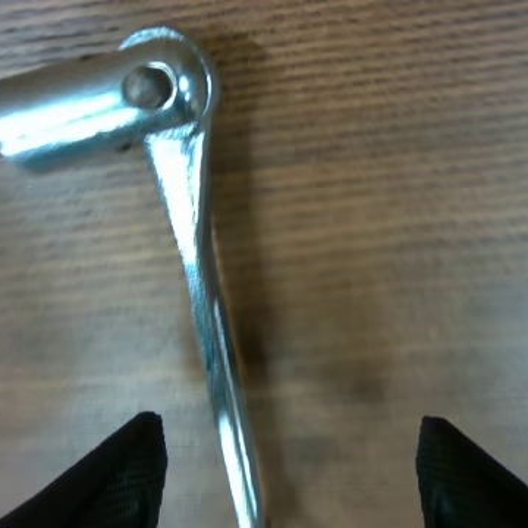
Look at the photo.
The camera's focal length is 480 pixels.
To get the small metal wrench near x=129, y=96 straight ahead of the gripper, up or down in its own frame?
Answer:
up
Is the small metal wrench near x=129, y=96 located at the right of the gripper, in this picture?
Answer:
nope
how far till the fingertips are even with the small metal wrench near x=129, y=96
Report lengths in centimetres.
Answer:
0.6 centimetres
